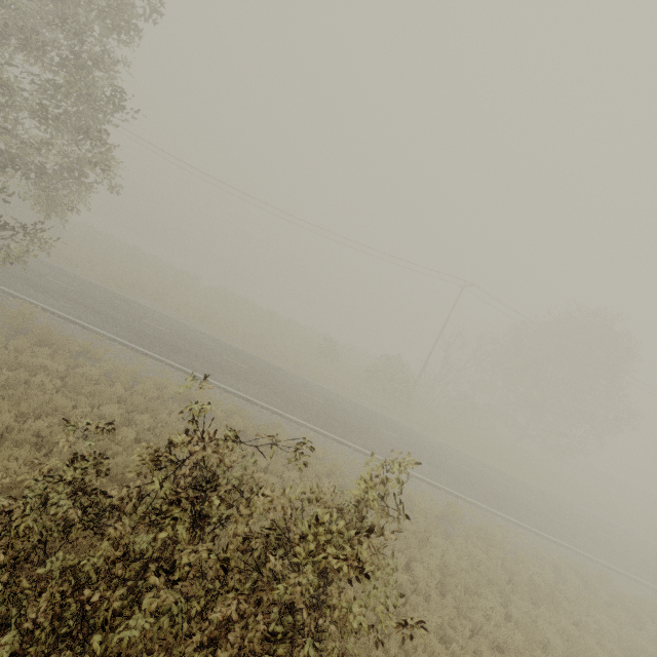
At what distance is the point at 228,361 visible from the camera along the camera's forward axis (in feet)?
62.3

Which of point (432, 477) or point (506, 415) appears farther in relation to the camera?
point (506, 415)

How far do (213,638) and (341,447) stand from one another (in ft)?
38.6

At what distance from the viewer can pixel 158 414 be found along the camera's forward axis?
37.8 ft

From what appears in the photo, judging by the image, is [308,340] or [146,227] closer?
[308,340]

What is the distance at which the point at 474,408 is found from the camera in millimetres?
31469

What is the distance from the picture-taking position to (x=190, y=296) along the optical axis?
3186cm

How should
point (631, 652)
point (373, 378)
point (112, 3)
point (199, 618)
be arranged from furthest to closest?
point (373, 378), point (631, 652), point (112, 3), point (199, 618)

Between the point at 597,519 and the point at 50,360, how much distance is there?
3244cm

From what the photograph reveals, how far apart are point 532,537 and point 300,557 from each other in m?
17.3

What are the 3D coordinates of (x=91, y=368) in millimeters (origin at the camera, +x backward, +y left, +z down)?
(-11539, 8312, 1388)

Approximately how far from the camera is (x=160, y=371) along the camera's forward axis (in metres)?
14.7

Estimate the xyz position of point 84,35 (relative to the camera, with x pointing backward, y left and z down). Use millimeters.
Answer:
(-9578, 7109, -8545)

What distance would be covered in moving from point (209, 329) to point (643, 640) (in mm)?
26456

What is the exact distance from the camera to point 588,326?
27141 mm

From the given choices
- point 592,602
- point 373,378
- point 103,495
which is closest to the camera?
point 103,495

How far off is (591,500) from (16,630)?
33.8 m

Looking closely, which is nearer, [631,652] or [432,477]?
[631,652]

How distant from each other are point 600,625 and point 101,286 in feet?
97.0

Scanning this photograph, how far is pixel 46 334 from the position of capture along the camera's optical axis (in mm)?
12492

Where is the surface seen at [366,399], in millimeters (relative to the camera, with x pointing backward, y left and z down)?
(-25438, -2981, 5525)
